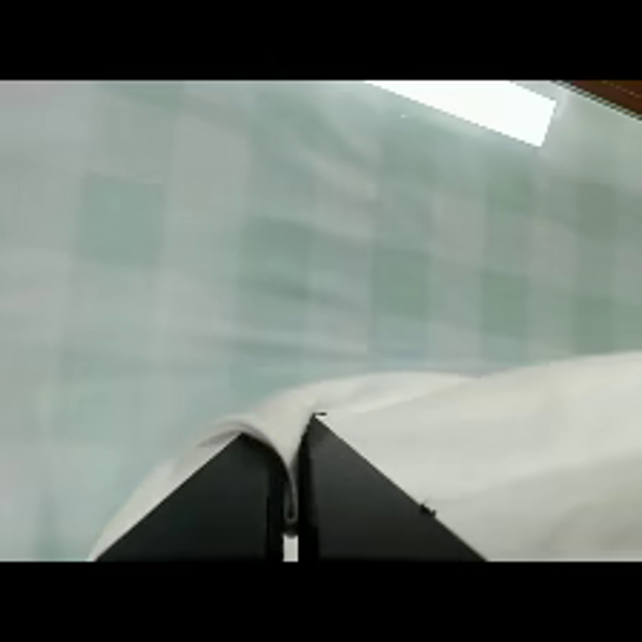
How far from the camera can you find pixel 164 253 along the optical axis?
1.039 ft

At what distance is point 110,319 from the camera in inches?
11.97

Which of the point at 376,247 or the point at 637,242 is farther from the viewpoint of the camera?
the point at 637,242

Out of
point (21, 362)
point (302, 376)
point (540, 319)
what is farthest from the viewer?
point (540, 319)

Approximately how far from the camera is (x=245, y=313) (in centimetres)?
33.4

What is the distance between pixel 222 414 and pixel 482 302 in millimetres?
177

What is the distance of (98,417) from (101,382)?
15 mm

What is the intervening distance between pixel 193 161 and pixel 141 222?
0.04 metres

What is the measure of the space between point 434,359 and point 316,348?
0.08 meters

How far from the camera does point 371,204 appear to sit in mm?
377

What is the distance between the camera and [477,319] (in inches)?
16.03

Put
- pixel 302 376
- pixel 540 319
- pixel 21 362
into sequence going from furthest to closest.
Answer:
pixel 540 319 > pixel 302 376 > pixel 21 362

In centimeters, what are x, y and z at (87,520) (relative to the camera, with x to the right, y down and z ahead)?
(-9.0, 8.0, 29.2)

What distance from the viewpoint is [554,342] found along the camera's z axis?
0.43 m

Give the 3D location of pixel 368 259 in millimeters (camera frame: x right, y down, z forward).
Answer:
(37, -39, 372)

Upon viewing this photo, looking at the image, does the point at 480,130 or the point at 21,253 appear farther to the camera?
the point at 480,130

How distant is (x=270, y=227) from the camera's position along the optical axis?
0.35 metres

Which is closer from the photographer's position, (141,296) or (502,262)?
(141,296)

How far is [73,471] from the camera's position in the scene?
0.29m

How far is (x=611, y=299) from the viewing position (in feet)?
1.53

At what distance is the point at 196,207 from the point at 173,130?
3.8 centimetres

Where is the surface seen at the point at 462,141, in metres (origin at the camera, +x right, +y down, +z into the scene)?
(0.098, -0.114, 0.411)

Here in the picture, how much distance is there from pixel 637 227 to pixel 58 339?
1.303ft
